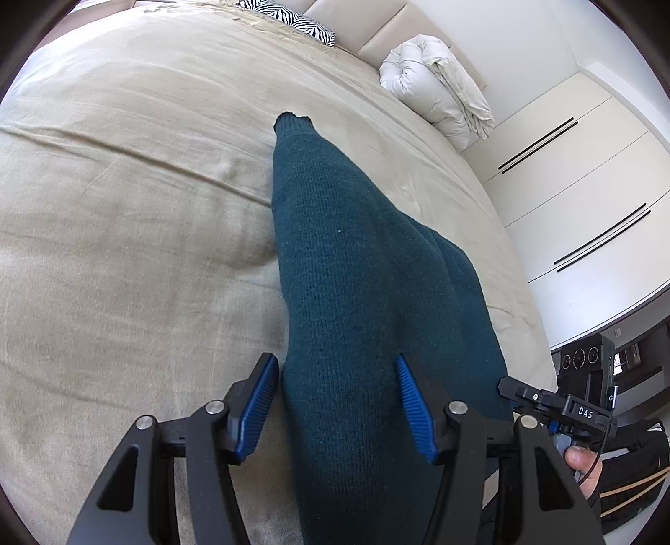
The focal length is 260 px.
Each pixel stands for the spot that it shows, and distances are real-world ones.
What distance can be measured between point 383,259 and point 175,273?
0.109m

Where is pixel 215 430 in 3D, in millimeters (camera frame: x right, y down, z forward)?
(-36, 42, 63)

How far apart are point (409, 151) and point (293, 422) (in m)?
0.561

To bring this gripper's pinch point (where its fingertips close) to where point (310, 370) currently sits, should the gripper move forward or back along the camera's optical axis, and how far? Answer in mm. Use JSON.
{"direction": "back", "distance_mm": 33}

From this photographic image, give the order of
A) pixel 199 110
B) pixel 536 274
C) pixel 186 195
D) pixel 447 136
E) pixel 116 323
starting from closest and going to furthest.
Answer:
1. pixel 116 323
2. pixel 186 195
3. pixel 199 110
4. pixel 447 136
5. pixel 536 274

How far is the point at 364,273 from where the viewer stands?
0.118 meters

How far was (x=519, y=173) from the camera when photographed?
1.549m

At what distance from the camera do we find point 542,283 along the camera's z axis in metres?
1.363

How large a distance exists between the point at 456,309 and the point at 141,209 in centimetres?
22.8

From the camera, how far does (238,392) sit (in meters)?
0.081

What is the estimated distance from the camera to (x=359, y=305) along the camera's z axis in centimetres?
11.1

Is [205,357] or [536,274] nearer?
[205,357]

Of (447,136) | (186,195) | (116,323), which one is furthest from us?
(447,136)

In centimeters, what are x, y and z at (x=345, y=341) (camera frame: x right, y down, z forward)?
(0.4, 2.1, 10.3)

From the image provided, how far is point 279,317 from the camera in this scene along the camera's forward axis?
0.135 meters

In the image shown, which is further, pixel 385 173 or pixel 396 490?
pixel 385 173

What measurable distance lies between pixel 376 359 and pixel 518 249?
6.585 feet

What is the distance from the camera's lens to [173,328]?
9.6 cm

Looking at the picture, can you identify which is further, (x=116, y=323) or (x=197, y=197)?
(x=197, y=197)

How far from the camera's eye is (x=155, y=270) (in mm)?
100

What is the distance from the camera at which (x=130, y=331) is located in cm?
8.2

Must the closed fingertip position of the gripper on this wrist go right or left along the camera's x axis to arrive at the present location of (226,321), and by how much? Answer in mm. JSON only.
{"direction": "left", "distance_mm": 52}

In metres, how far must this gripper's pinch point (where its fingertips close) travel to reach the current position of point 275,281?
0.053

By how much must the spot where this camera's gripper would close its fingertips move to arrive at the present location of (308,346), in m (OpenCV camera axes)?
(-0.011, -0.012, -0.029)

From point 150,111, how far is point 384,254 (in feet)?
0.683

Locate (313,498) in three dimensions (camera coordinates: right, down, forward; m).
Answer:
(-0.009, 0.086, 0.080)

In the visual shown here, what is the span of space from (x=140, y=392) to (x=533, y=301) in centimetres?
108.1
